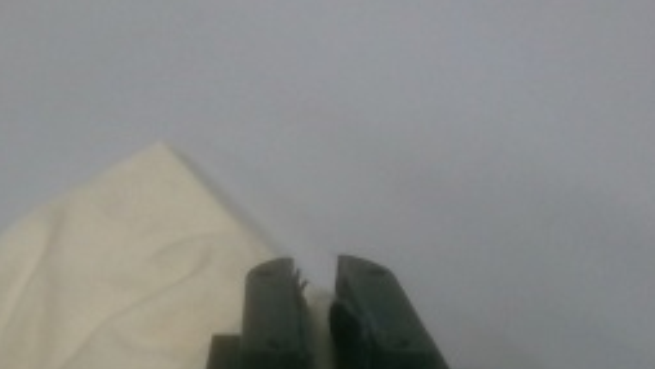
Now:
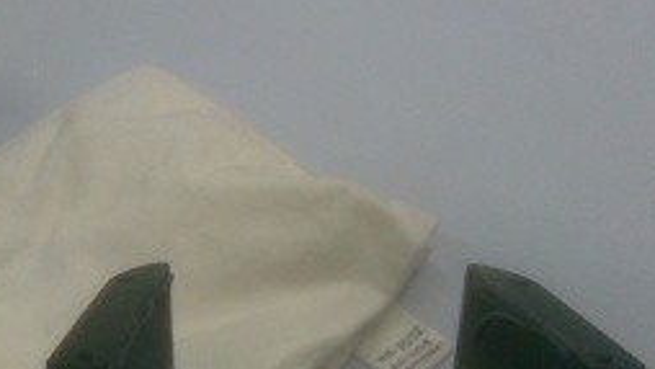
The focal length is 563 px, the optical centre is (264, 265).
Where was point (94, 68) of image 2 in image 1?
[98, 134]
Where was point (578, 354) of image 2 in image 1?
on the gripper
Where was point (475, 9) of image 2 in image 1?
[571, 77]
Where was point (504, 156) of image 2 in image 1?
[604, 304]
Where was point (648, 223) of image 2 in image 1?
out of view
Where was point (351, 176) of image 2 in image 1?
hidden
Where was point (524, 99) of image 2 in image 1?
[633, 218]
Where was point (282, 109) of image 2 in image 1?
[321, 211]
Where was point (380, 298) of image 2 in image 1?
out of view
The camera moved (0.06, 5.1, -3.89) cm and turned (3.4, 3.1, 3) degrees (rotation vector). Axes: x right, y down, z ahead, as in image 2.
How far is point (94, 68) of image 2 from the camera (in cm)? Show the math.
Match in image 1: (98, 134)
Lens distortion: small
Without the rotation = (98, 134) rotated by (-3.4, -3.1, -3) degrees = (61, 176)
Shift in y = 176 - 68 = 108 px
Pixels from centre = 176 - 265 = -89 px
Depth = (focal length * move down - pixels from centre * move ahead) / shift = (563 * 5.1 - (-89) * (-3.89)) / 108 = (2871.3 - 346.21) / 108 = 2525.09 / 108 = 23.4 cm
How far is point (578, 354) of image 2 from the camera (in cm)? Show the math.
Match in image 1: it moves with the camera, so can't triangulate
Depth by eye: about 7.0 cm
